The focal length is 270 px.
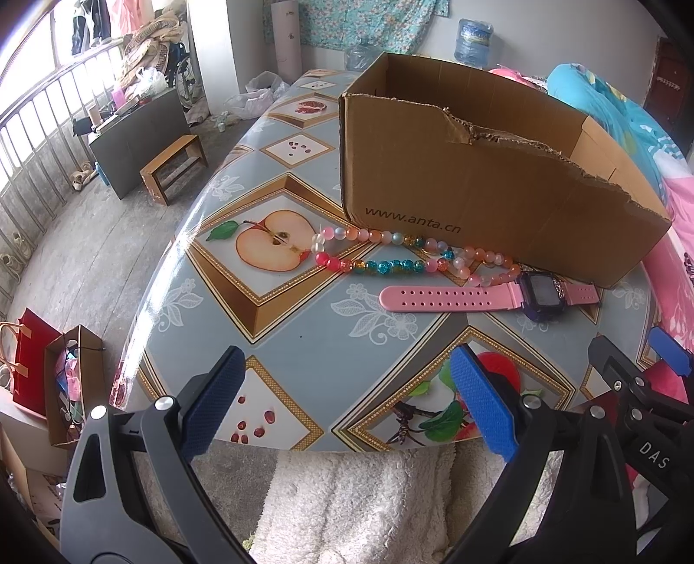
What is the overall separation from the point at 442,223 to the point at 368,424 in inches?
6.00

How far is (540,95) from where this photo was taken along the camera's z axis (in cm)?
21.9

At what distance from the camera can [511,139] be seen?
11.9 centimetres

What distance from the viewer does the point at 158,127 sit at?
37.37 inches

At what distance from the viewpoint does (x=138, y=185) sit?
41.01 inches

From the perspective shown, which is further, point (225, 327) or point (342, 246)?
point (342, 246)

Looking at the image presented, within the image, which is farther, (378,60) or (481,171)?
(378,60)

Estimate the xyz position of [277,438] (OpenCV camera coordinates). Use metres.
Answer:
(-0.043, 0.097, 0.134)

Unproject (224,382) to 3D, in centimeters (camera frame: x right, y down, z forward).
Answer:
(-4.7, 4.0, 8.7)

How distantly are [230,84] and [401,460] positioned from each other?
1.980 metres

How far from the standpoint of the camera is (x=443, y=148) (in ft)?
0.465

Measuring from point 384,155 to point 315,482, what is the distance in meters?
0.223

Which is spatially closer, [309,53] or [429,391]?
[429,391]

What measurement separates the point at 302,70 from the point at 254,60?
18.30 inches

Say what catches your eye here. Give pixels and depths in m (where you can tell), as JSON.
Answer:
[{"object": "bead necklace", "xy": [391, 256]}, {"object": "table", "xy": [304, 347], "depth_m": 0.166}]

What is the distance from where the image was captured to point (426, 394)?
15.0 cm

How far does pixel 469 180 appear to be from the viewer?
15.4 cm

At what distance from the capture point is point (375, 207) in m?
0.200
